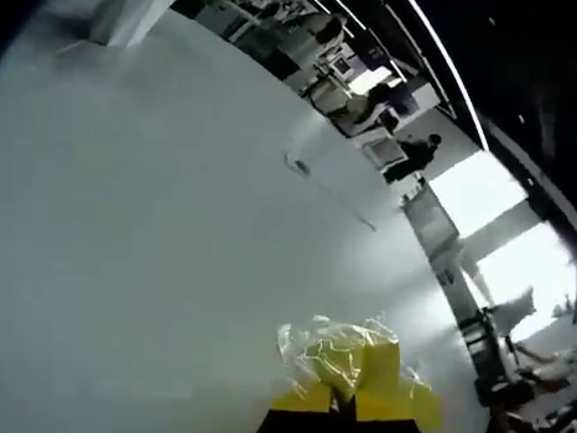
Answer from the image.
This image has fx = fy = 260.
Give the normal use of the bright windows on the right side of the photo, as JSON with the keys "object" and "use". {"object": "windows", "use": "letting daylight into the room"}
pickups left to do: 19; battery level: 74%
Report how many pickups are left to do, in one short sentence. There are 19 pickups left to do.
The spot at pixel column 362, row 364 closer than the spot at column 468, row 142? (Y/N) Y.
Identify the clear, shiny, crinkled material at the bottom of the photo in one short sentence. It is transparent plastic wrapping, such as a thin plastic bag or film.
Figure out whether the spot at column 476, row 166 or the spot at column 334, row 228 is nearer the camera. The spot at column 334, row 228.
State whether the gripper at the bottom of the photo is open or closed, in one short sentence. The gripper looks closed, or nearly so, with its yellow fingers close together.
